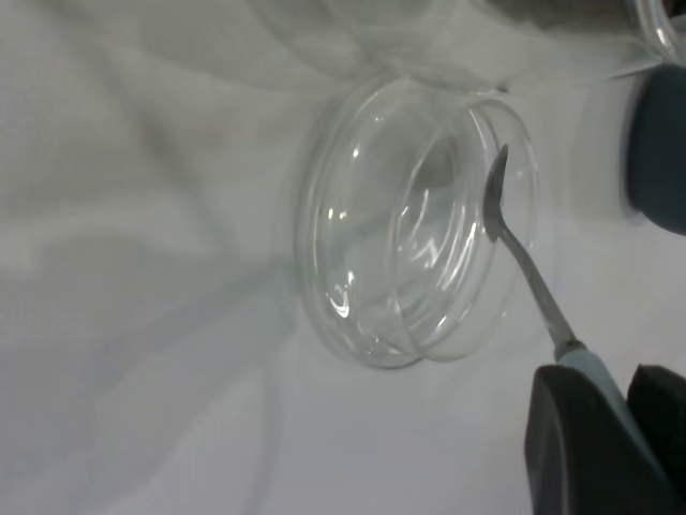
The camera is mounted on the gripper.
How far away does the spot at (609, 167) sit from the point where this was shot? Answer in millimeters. The camera is 316 millimeters from the spot at (609, 167).
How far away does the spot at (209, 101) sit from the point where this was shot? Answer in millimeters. The camera is 146 millimeters from the spot at (209, 101).
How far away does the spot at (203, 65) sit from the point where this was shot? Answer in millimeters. The camera is 143 millimeters from the spot at (203, 65).
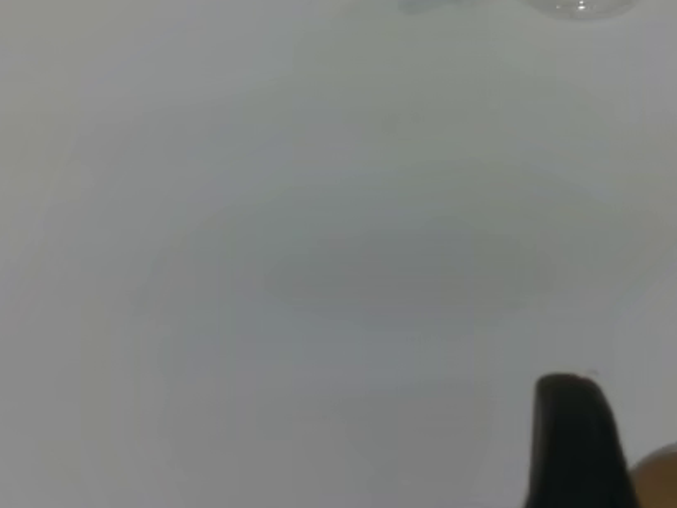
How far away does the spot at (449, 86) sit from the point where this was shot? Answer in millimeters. The camera is 538 millimeters from the spot at (449, 86).
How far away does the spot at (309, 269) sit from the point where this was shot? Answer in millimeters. The camera is 505 millimeters from the spot at (309, 269).
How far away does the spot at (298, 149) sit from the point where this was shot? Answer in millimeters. The camera is 532 millimeters from the spot at (298, 149).
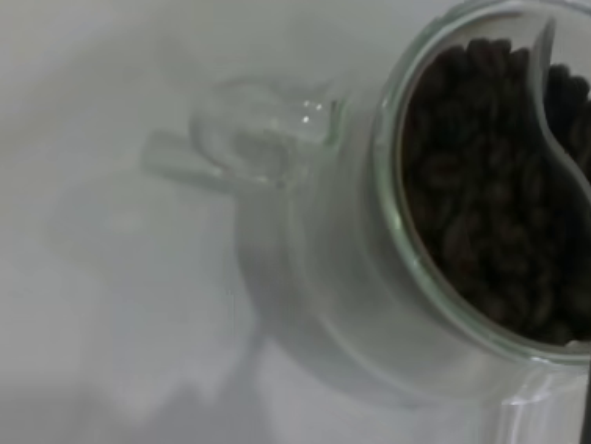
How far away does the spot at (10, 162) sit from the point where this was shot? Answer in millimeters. The camera is 264 millimeters from the spot at (10, 162).
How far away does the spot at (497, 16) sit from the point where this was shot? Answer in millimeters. The camera is 223 millimeters from the spot at (497, 16).
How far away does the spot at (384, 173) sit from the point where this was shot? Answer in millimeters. The camera is 205 millimeters from the spot at (384, 173).
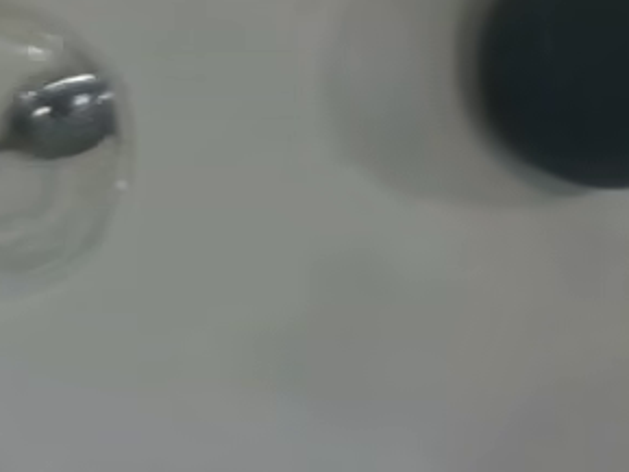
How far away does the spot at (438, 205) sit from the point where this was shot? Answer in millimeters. The camera is 472 millimeters from the spot at (438, 205).
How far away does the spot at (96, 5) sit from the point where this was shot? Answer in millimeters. The camera is 424 millimeters from the spot at (96, 5).
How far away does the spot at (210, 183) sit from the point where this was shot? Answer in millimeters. The camera is 435 millimeters from the spot at (210, 183).
